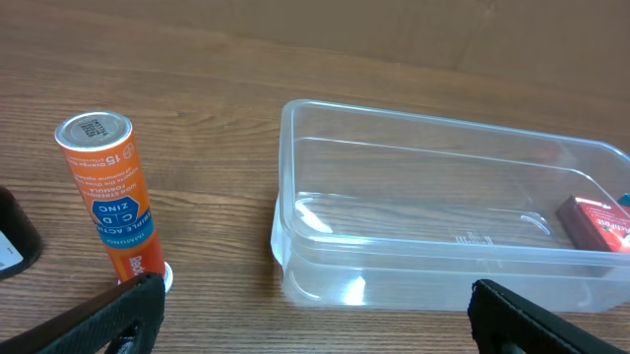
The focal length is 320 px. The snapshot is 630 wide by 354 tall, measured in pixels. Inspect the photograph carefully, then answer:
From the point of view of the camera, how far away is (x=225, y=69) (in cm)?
45.6

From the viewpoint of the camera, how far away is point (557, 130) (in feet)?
1.752

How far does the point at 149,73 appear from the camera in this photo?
41.0cm

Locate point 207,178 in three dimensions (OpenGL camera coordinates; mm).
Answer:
(-104, 0, -304)

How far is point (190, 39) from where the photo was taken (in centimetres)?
50.0

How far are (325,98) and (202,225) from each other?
0.867 feet

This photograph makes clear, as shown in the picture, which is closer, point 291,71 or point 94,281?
point 94,281

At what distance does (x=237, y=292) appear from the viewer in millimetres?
232

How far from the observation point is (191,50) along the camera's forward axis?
1.559ft

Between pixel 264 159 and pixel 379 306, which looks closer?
pixel 379 306

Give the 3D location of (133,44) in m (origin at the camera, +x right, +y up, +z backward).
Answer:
(-0.263, 0.192, -0.455)

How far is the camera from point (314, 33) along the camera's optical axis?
56.1cm

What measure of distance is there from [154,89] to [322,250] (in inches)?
12.89

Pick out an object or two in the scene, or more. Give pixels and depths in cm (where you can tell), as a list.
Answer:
- orange tube [108, 197]: 14.2 cm
- white cap [168, 278]

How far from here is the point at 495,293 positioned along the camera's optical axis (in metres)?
0.083

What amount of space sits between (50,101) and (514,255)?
0.444 meters

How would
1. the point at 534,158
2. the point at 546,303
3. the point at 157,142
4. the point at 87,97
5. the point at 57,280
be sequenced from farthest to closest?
the point at 87,97, the point at 157,142, the point at 534,158, the point at 546,303, the point at 57,280

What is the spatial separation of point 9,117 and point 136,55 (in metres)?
0.175
